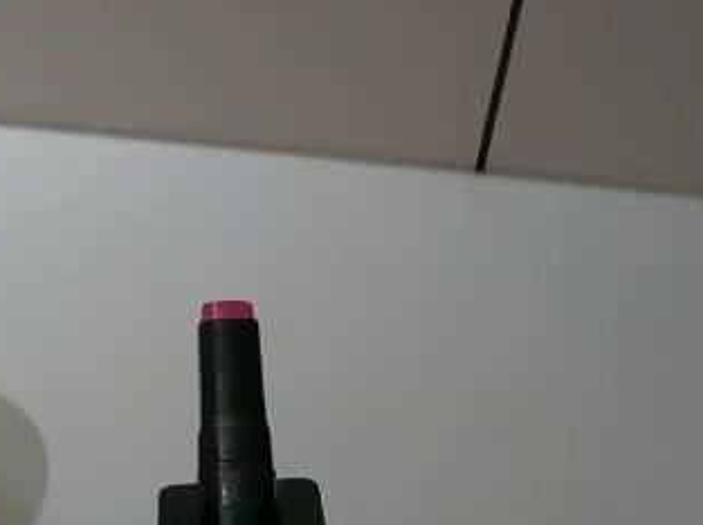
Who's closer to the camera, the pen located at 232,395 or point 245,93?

the pen located at 232,395

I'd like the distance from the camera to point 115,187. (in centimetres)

45.5 cm

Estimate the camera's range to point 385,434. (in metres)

0.380 m

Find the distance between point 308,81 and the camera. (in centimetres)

50.3 cm

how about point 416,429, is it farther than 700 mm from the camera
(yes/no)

no

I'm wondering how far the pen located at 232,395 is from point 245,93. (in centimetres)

36.6 cm

